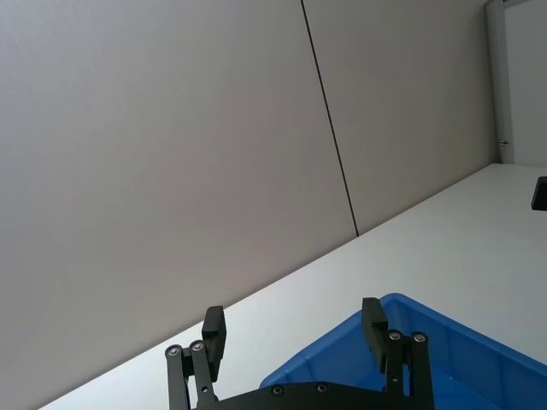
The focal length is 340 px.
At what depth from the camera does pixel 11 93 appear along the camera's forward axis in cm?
39.5

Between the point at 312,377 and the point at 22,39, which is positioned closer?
the point at 312,377

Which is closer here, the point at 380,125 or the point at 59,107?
the point at 59,107

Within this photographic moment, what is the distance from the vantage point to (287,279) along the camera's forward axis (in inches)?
23.10

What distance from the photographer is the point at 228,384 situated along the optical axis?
0.404 metres

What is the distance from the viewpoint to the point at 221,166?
522mm

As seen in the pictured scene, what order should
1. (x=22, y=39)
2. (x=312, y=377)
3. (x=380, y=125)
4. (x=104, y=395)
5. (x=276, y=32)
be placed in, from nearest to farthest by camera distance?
(x=312, y=377) → (x=22, y=39) → (x=104, y=395) → (x=276, y=32) → (x=380, y=125)

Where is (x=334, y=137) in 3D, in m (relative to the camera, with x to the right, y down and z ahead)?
(0.107, -0.113, 0.603)

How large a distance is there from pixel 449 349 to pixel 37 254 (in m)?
0.489

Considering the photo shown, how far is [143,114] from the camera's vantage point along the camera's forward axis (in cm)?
46.2

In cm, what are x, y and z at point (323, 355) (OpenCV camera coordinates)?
(4.6, 14.8, 32.0)

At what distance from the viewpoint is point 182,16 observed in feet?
1.530

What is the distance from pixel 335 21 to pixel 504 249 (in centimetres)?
45.2

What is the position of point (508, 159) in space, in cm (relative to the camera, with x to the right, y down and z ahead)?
(52.4, -9.2, 74.9)

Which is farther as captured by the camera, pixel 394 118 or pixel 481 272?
pixel 394 118

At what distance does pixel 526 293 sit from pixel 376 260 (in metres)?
0.208

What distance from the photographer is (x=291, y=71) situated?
1.797 feet

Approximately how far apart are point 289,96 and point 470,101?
44.3cm

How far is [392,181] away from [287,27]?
35.3 centimetres

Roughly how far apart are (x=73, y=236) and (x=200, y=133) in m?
0.222

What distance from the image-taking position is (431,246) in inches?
21.98

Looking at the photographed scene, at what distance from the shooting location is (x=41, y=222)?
16.80 inches

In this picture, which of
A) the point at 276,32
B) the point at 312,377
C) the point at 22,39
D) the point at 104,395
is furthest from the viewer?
the point at 276,32
